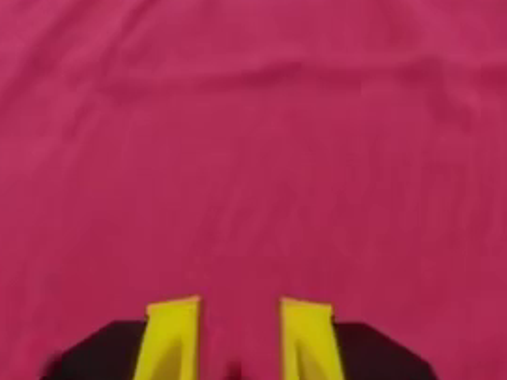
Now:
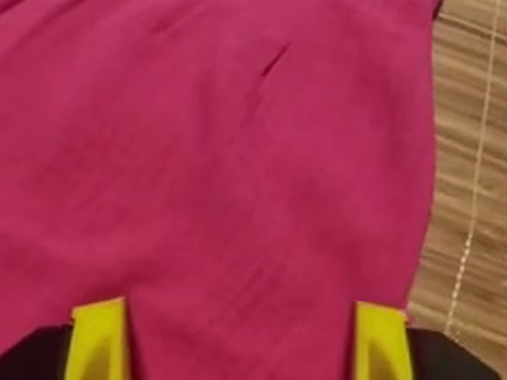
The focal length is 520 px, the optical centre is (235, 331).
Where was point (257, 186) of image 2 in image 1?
[433, 2]
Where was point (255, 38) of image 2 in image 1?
out of view
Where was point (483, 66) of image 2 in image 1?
out of view
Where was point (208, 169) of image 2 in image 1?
[400, 2]
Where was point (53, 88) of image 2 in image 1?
out of view
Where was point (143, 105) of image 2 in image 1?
out of view
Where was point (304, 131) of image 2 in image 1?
out of view
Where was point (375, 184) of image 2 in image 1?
out of view
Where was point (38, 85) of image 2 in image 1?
out of view
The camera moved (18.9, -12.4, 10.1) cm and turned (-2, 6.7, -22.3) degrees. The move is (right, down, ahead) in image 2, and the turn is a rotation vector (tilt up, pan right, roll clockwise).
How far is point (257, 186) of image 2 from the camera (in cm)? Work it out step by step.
In image 1: (433, 2)
Lens distortion: too large to triangulate
Depth by eye ~ 25.3 cm
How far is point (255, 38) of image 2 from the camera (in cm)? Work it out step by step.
In image 1: out of view, so can't triangulate
Depth by eye ~ 29.1 cm
